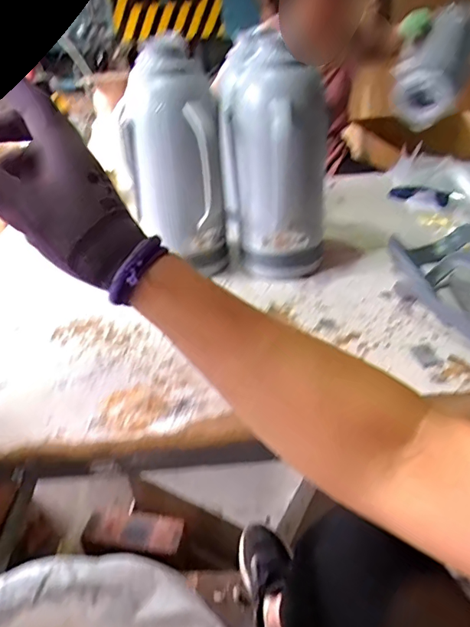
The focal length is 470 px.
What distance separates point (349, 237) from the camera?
1058mm

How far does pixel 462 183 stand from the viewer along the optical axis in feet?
3.912

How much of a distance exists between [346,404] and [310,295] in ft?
1.806

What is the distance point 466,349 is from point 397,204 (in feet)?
1.928

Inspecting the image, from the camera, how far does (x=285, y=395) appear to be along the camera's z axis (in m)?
0.304

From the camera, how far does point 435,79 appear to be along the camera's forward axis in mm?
1203

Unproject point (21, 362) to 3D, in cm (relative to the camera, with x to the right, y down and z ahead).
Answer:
(-31.5, 7.2, 70.1)

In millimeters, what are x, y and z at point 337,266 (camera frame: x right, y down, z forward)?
(213, -97, 981)

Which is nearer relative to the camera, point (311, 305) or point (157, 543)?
point (311, 305)

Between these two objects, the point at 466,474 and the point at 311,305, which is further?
the point at 311,305

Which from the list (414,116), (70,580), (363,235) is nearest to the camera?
(70,580)

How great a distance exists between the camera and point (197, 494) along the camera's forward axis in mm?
1075

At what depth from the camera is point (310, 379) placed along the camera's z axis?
0.985 feet

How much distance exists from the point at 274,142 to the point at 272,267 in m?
0.230

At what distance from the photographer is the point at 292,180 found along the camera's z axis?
77.0cm

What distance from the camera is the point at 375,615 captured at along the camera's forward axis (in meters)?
0.469

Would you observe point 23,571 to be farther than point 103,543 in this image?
No

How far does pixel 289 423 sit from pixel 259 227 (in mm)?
577

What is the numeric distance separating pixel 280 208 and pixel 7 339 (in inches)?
19.35

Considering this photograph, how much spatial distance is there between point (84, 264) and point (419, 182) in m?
1.222

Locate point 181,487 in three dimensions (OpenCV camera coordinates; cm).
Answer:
(-12.0, 39.4, 107.6)

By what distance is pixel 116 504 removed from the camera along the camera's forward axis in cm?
124.0

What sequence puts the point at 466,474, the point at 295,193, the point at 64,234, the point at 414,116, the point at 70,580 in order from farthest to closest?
the point at 414,116 > the point at 295,193 > the point at 70,580 > the point at 64,234 > the point at 466,474
